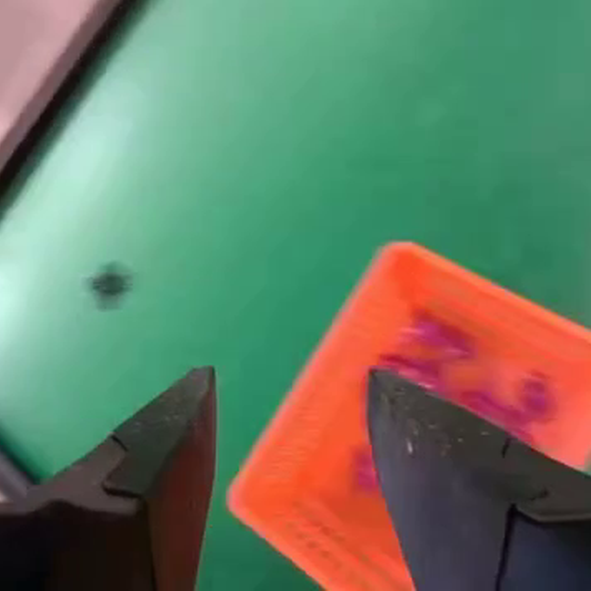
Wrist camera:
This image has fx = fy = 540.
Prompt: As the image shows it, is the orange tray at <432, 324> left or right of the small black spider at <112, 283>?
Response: right

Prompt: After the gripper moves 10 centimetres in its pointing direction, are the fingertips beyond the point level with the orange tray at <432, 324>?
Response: no

